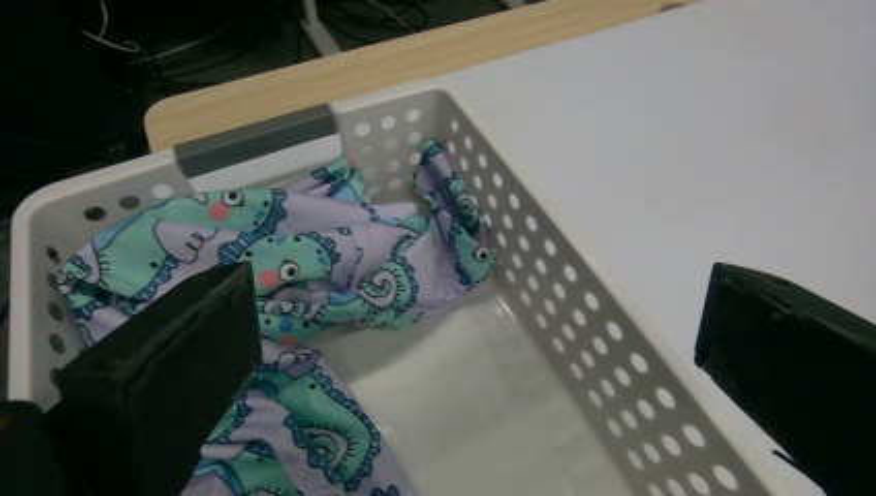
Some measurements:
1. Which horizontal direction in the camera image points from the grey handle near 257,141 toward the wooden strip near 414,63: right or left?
right
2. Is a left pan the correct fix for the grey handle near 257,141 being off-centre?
yes
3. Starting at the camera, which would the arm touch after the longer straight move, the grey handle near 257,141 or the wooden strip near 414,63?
the wooden strip
